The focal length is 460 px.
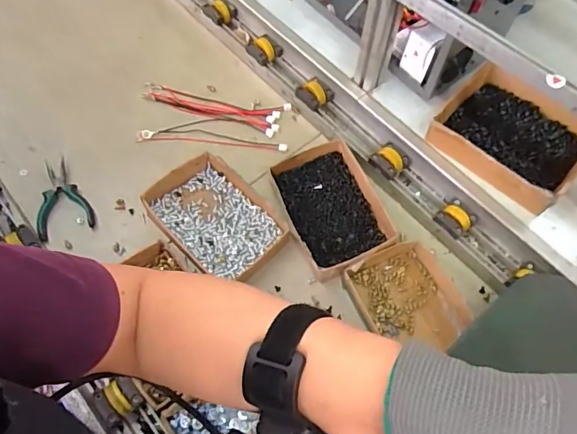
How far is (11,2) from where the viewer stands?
3.347 feet

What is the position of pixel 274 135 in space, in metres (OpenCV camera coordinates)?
(-0.027, -0.157, 0.889)

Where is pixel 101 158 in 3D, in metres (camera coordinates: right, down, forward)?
(-0.344, -0.108, 0.855)

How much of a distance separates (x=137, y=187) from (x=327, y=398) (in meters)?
0.658

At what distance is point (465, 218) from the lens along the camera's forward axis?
75.2 cm

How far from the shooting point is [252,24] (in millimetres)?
955

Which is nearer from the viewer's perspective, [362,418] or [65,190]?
[362,418]

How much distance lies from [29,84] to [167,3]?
0.335m

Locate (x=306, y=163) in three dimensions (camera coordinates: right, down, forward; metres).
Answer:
(0.032, -0.097, 0.834)

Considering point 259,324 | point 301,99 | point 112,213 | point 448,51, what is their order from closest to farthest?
point 259,324
point 448,51
point 112,213
point 301,99

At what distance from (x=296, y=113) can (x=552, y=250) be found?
50.5 cm

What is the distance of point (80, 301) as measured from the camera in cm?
27.1

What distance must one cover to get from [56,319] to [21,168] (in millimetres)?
693

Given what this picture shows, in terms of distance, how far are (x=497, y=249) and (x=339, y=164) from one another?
0.982 feet

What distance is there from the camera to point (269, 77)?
935 millimetres

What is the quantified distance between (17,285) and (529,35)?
103.0 cm

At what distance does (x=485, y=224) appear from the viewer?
0.754 metres

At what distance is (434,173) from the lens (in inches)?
31.34

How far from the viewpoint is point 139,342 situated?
0.290m

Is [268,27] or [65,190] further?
[268,27]

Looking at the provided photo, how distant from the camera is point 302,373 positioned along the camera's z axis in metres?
0.236

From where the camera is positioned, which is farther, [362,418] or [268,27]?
[268,27]

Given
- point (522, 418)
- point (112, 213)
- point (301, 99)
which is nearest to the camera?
point (522, 418)
